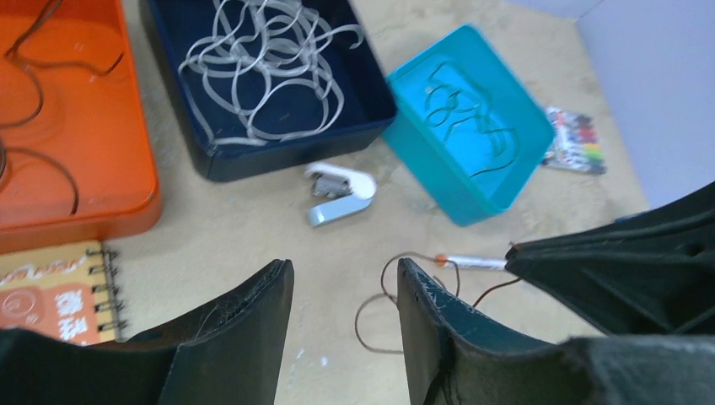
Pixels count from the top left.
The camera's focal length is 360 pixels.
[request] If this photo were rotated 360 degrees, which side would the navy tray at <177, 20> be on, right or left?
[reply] Left
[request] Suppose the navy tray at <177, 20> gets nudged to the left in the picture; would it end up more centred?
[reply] No
